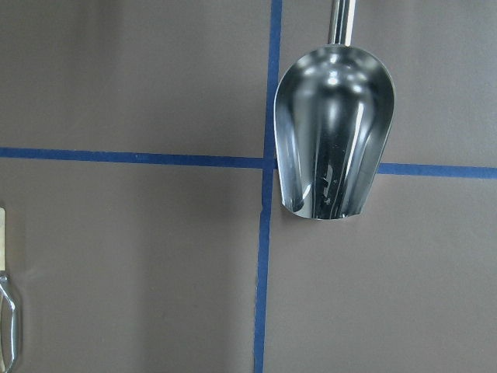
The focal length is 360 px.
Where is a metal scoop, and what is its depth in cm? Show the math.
Location: (333, 140)
Opposite edges: (273, 109), (393, 109)
Apparent size = 393 − 273 = 120 px
Real size ≈ 9.7 cm
Depth = focal length × real size / apparent size = 360 × 9.7 / 120 = 29.1 cm
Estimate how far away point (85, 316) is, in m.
0.353
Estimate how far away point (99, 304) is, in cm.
35.2
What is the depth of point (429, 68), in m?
0.326
